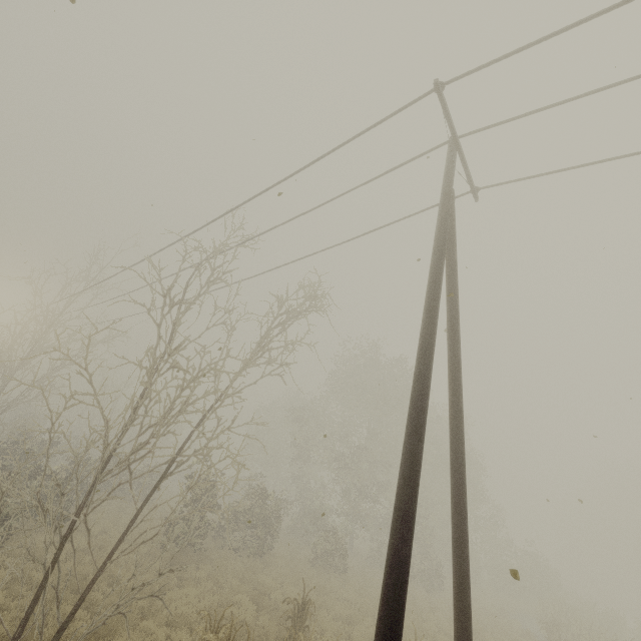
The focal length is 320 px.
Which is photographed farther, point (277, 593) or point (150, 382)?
point (277, 593)

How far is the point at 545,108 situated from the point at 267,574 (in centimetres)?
2043

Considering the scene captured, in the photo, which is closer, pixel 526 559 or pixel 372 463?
pixel 372 463

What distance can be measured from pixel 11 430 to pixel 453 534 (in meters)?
23.4

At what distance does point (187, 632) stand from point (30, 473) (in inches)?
482

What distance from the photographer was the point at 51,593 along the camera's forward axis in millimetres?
9008

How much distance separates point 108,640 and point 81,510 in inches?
149

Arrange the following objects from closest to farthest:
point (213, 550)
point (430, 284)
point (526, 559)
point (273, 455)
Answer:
point (430, 284), point (213, 550), point (526, 559), point (273, 455)

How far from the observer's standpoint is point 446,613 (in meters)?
17.1

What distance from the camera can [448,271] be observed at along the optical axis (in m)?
6.18

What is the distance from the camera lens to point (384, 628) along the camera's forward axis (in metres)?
3.20

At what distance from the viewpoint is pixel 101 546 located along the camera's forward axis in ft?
43.8

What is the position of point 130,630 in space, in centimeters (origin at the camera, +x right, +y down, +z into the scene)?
(-513, 837, 866)

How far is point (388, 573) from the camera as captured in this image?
3.44 m

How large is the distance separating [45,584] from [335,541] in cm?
1737

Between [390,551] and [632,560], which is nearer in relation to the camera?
[390,551]

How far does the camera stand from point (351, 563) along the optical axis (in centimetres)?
2217

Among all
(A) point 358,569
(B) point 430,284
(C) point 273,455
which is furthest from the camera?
(C) point 273,455

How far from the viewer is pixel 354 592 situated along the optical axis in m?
15.5

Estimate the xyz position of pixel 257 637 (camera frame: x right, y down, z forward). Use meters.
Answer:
(-1.95, 9.89, 10.00)

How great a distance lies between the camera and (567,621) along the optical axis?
20.2 meters
